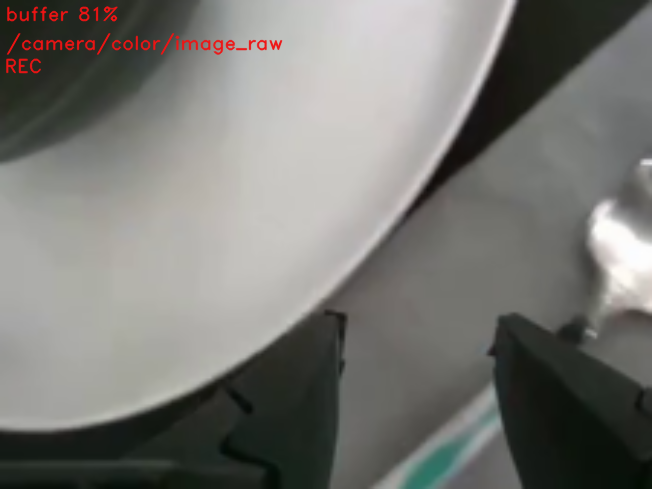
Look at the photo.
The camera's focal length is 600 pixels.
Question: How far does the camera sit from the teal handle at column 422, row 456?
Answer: 0.131 metres.

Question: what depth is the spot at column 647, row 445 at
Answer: 0.060 metres.

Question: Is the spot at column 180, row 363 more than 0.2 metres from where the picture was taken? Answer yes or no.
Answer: No.

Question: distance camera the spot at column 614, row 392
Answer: 0.072 metres.

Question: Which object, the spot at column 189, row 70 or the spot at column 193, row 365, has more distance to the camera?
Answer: The spot at column 189, row 70.

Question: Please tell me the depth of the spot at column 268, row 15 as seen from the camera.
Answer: 0.163 metres.

